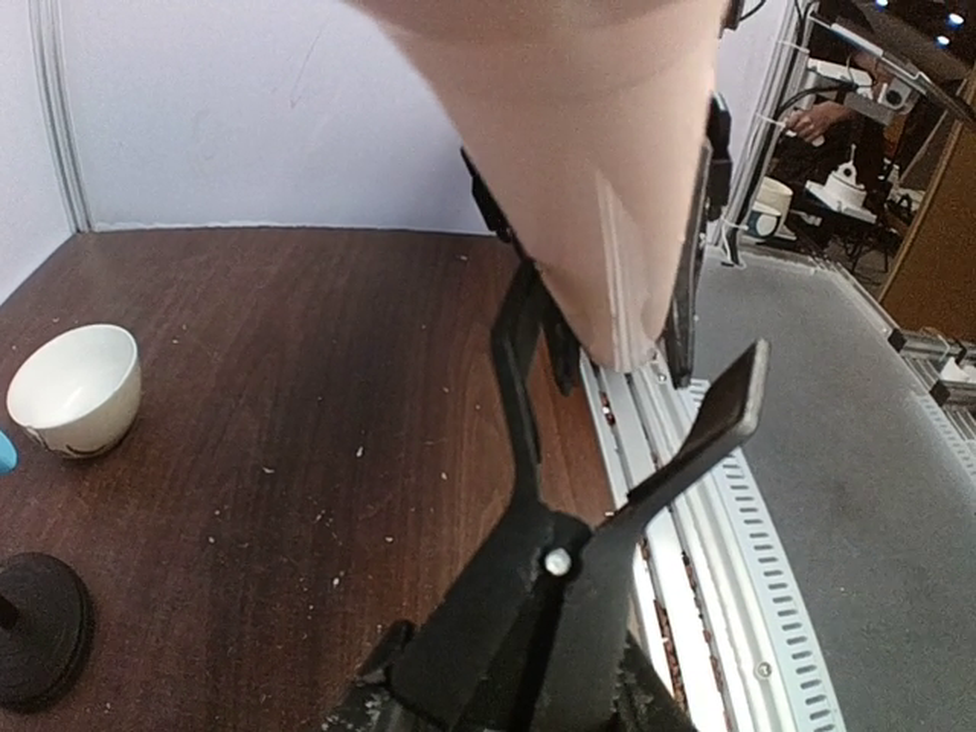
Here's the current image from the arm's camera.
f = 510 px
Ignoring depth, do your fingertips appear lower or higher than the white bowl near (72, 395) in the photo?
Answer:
In the photo, the fingertips appear lower than the white bowl near (72, 395).
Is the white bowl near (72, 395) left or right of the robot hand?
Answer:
Easy: left.
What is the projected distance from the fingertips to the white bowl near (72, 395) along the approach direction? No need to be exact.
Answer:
The white bowl near (72, 395) is 22 cm ahead.
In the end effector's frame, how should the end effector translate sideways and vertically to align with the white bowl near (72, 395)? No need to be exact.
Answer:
The gripper should go 36 cm to the left and 6 cm down.
